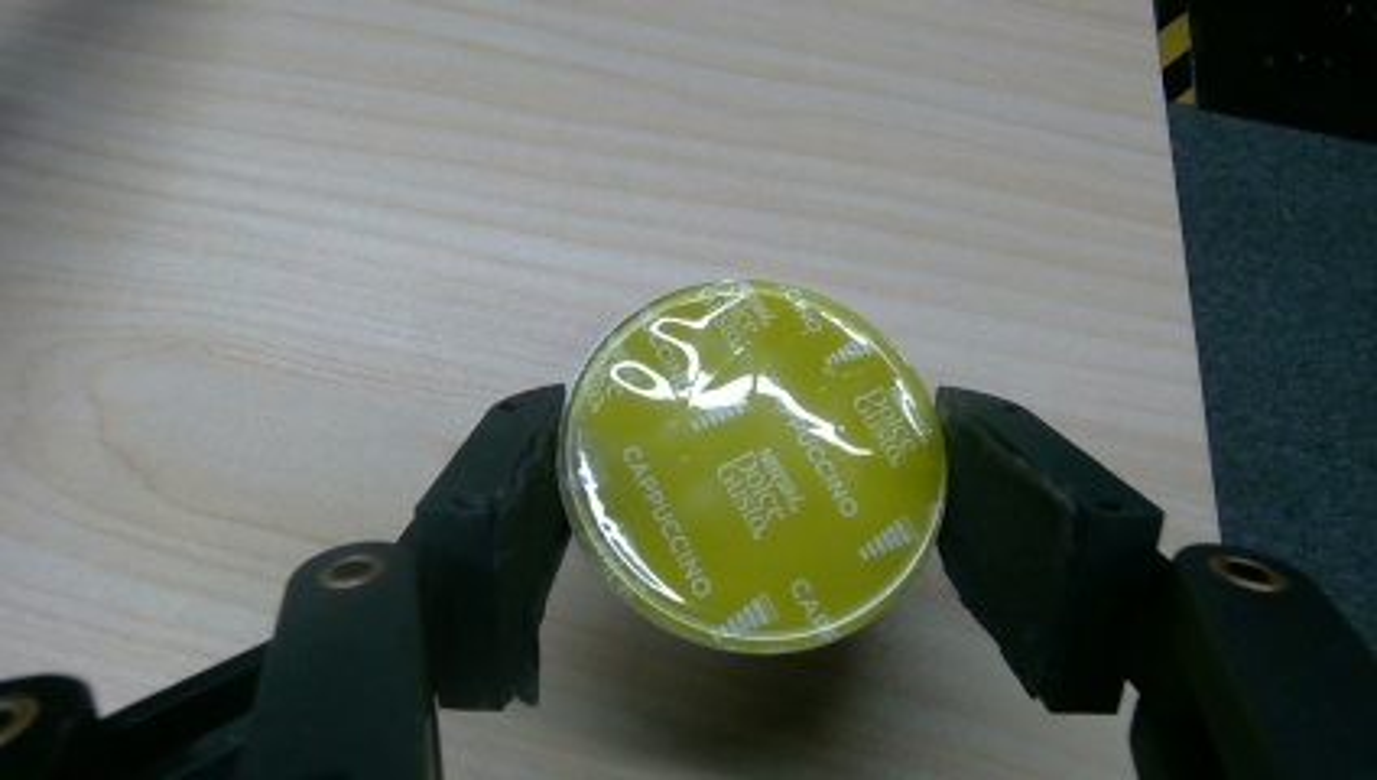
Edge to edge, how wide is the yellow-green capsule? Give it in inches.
1.7 inches.

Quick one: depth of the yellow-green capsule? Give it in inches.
3.2 inches.

